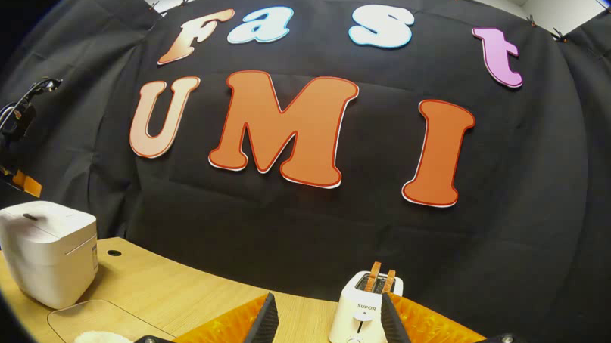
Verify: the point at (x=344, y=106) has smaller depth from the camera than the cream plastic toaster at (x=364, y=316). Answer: No
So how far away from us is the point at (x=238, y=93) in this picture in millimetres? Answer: 626 mm
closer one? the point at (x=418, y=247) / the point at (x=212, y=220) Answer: The point at (x=418, y=247)
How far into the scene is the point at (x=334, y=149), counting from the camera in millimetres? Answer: 571 mm
